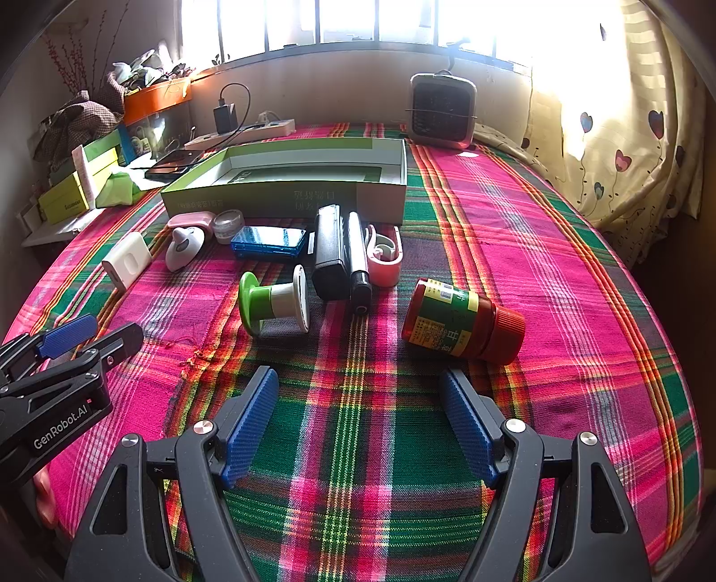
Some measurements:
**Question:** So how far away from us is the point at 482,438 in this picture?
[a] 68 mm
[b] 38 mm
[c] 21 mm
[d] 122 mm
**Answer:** a

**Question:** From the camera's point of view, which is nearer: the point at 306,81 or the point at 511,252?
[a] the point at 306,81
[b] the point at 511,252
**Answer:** b

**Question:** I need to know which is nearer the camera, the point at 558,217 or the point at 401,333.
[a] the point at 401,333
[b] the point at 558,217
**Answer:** a

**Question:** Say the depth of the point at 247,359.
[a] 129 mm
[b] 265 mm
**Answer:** a

